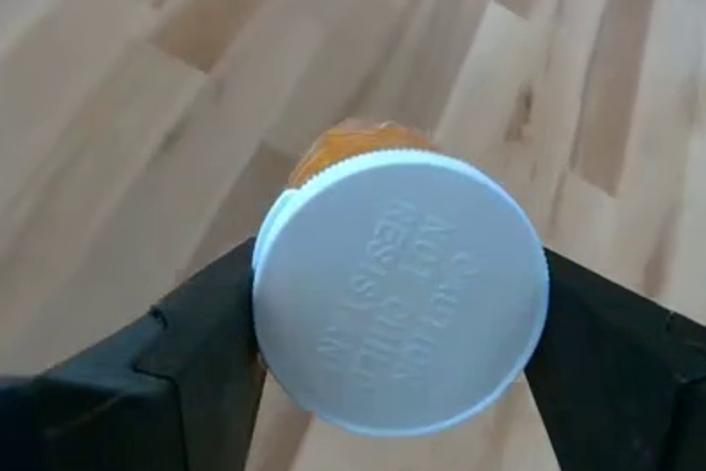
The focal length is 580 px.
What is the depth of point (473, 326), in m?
0.087
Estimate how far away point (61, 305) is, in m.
0.256
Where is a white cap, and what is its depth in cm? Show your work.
Location: (402, 277)
Edges: (253, 293), (547, 293)
Apparent size = 547 - 253 = 294 px
Actual size ≈ 4.5 cm
Depth = focal length × actual size / apparent size = 580 × 4.5 / 294 = 8.9 cm
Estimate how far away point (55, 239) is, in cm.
26.6
